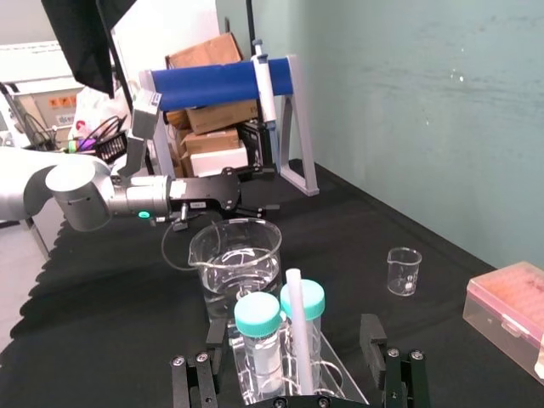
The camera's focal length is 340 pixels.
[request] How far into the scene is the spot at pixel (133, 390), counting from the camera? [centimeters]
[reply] 33.0 centimeters
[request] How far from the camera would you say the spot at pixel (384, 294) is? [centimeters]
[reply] 42.8 centimeters
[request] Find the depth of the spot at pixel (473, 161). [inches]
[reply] 29.8 inches
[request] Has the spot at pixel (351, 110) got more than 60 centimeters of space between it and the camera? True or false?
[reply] true
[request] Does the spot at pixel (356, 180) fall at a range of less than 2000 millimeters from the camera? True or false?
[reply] true
